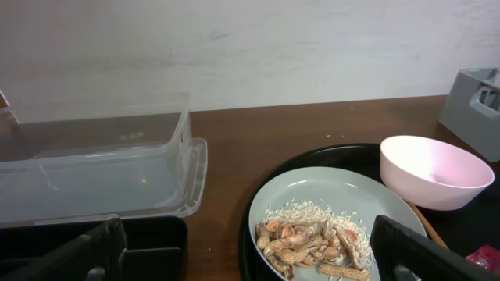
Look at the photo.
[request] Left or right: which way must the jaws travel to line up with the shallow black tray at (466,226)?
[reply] Right
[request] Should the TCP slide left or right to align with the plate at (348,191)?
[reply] Right
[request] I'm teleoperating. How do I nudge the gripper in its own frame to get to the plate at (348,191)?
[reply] Right by 13.1 cm, down by 13.9 cm and forward by 20.6 cm
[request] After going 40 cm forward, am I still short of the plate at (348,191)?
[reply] No
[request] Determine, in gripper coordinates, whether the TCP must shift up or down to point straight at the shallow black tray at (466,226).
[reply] Down
